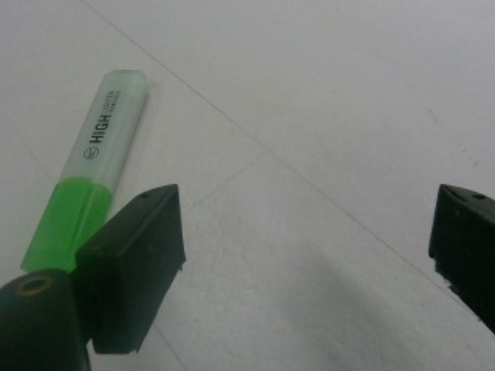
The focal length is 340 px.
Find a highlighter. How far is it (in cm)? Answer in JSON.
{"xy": [95, 169], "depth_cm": 15.6}
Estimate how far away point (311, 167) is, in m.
0.173
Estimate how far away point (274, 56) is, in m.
0.223
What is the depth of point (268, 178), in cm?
16.9
